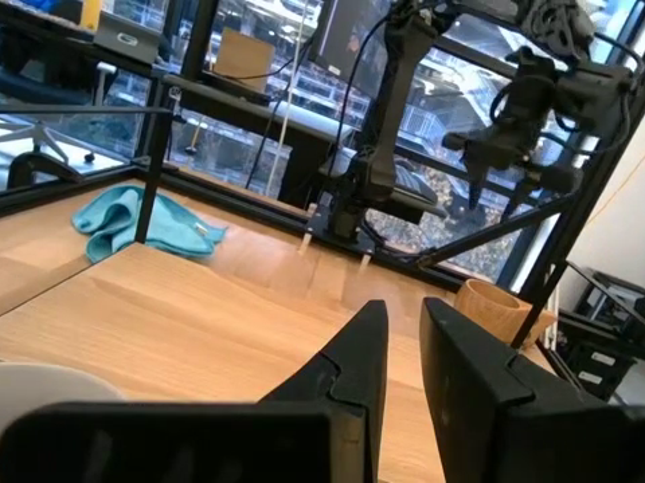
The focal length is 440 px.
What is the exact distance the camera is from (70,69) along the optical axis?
279.5cm

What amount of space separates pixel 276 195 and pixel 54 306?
0.857 m

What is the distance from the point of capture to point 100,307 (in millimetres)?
340

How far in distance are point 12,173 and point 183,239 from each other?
240 millimetres

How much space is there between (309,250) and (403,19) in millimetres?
388

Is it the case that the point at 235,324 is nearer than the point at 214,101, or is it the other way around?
the point at 235,324

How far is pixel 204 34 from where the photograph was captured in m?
1.100

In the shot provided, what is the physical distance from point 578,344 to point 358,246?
454 millimetres

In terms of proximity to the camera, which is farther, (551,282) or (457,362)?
(551,282)

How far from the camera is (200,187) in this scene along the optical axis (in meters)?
0.787

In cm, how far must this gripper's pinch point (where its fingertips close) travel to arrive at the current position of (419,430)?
25.7

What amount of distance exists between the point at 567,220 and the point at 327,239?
0.412m

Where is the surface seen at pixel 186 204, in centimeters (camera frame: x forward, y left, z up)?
(73.6, 22.0, 6.0)

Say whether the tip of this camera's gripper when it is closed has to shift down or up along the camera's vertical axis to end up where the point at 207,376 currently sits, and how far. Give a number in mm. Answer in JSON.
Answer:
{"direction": "down", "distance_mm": 74}

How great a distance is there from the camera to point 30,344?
0.288 metres

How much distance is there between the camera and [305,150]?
1118 mm

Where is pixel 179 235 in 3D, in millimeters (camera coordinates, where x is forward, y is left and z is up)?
(550, 173, 7)

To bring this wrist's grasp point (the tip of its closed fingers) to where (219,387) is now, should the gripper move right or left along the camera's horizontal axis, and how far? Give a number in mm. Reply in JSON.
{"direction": "left", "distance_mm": 90}

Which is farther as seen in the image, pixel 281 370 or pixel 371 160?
pixel 371 160

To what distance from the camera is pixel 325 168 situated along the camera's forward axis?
1.110 metres

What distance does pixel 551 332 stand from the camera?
2.267 ft

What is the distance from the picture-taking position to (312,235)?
0.769m

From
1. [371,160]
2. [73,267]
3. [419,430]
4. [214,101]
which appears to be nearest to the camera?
[419,430]

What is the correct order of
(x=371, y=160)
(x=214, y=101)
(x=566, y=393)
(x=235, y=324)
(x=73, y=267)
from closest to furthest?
1. (x=566, y=393)
2. (x=235, y=324)
3. (x=73, y=267)
4. (x=371, y=160)
5. (x=214, y=101)

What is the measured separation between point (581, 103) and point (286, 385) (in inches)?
21.29

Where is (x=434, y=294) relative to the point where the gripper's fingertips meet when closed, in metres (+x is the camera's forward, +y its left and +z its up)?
(0.620, -0.172, -0.070)

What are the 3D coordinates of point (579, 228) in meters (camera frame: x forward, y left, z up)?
(0.699, -0.438, 0.022)
